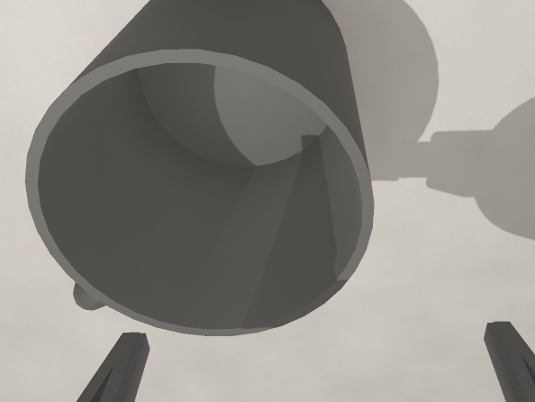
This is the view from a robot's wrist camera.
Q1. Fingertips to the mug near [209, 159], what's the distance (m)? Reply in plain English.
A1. The mug near [209, 159] is located 0.133 metres from the end effector's fingertips.

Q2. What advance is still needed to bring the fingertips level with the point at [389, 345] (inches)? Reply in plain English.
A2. Projected onto the approach axis, the distance from the fingertips to the point at [389, 345] comes to 5.0 inches.

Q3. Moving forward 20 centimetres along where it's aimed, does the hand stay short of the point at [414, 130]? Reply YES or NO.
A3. NO

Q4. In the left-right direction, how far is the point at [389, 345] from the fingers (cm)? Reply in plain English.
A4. The left/right displacement of the point at [389, 345] relative to the tool tip is 4.4 centimetres right.

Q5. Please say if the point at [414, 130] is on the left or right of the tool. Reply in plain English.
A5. To line up with the point at [414, 130], the gripper must shift right.

